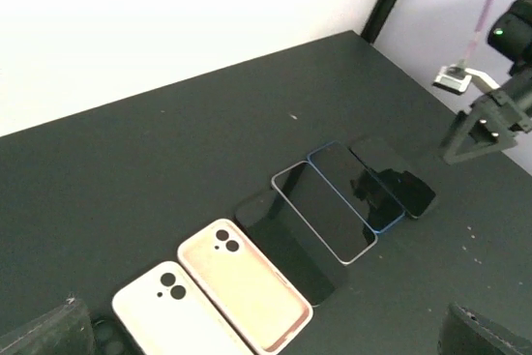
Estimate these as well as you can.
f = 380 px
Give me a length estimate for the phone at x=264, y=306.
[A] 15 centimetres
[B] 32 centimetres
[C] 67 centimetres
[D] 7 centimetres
[A] 15 centimetres
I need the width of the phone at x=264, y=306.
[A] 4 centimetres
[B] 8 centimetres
[B] 8 centimetres
